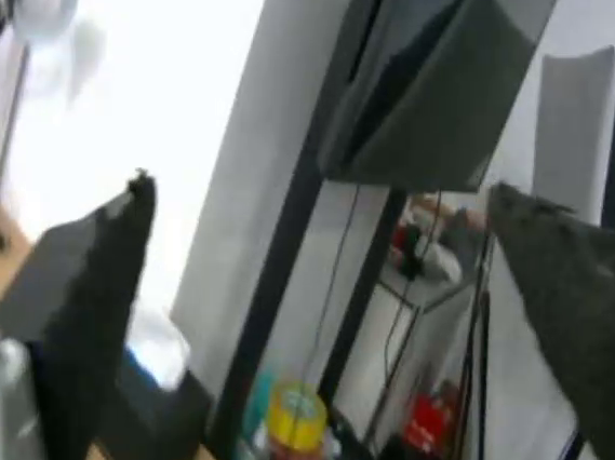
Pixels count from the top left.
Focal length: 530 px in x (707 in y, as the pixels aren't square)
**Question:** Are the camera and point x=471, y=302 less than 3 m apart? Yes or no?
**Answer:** yes

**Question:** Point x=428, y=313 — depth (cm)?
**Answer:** approx. 188.9 cm

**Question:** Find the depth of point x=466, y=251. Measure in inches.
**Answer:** approx. 89.6 in

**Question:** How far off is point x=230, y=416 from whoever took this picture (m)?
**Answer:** approx. 0.963 m

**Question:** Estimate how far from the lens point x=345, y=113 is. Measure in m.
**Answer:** approx. 0.666 m

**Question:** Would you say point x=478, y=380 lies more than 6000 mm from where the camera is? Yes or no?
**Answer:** no

